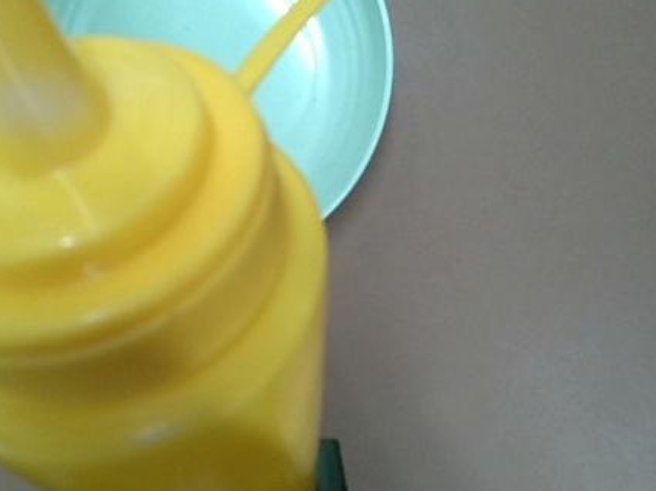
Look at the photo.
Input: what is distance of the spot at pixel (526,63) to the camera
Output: The range from the camera to the spot at pixel (526,63) is 31 cm.
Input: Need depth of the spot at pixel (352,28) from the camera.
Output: The camera depth at the spot at pixel (352,28) is 30 cm.
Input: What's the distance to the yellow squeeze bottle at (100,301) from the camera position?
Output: The yellow squeeze bottle at (100,301) lies at roughly 5 cm from the camera.
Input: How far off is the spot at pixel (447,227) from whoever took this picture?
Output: From the lens, the spot at pixel (447,227) is about 33 cm away.
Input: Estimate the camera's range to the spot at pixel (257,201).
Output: Measured from the camera, the spot at pixel (257,201) is 6 cm away.
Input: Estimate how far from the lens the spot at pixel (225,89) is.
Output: The camera's distance to the spot at pixel (225,89) comes out to 7 cm.
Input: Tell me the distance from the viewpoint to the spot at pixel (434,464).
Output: The camera depth at the spot at pixel (434,464) is 35 cm.
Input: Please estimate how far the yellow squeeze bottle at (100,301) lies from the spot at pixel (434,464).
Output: In the real scene, the yellow squeeze bottle at (100,301) and the spot at pixel (434,464) are separated by 33 cm, point to point.
